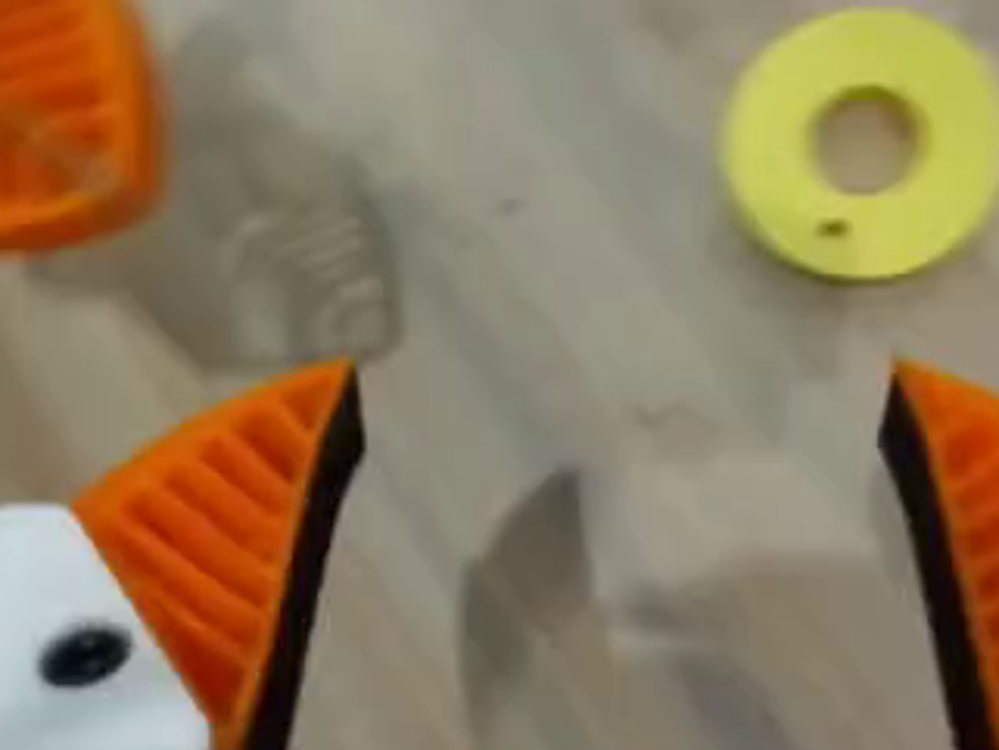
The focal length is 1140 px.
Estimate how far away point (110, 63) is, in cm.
22.4
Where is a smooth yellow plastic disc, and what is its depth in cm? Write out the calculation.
Location: (832, 231)
Edge pixels: (868, 10), (868, 278)
Size in the image = 278 - 10 = 268 px
Real size ≈ 8.8 cm
Distance from the camera = focal length * real size / size in the image = 1140 * 8.8 / 268 = 37.4 cm
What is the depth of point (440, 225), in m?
0.391
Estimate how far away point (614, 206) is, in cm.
38.5
